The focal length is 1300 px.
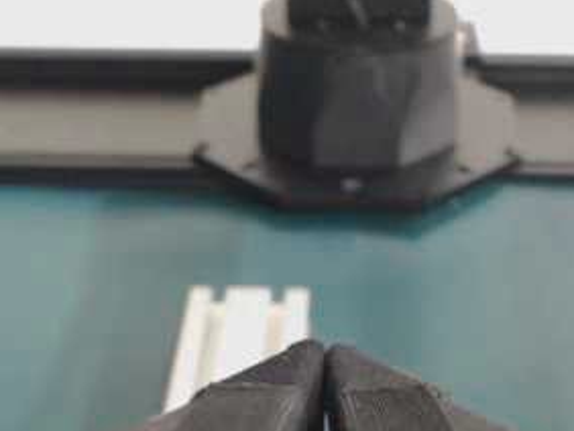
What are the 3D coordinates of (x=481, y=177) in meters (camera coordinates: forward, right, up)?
(0.828, 0.124, 0.024)

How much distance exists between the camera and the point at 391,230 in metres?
0.785

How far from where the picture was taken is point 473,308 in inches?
27.82

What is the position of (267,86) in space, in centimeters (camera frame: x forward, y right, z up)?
(83.9, -1.2, 8.2)

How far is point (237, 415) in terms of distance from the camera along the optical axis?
0.129 meters

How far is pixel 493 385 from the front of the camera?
2.107 ft

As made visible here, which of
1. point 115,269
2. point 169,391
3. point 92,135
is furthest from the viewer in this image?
point 92,135

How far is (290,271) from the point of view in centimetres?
74.4

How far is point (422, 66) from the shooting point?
80.9cm

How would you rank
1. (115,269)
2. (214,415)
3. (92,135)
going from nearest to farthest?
(214,415)
(115,269)
(92,135)

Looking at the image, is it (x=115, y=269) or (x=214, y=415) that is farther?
(x=115, y=269)

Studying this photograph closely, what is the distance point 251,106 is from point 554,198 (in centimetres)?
22.7

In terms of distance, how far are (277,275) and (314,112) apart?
12.6 centimetres

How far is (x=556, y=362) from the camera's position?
2.160ft

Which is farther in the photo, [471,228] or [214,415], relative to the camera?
[471,228]

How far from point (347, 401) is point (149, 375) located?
1.744 feet

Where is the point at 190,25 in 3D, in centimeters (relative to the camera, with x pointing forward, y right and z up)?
(135.7, -9.9, 19.5)

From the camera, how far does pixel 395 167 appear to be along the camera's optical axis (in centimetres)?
83.1

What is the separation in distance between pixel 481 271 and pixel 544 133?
198 millimetres

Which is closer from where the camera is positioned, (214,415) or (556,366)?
(214,415)

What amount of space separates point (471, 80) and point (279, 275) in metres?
0.297

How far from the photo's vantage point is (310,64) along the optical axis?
2.629 feet

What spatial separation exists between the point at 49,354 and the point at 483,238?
26.7cm
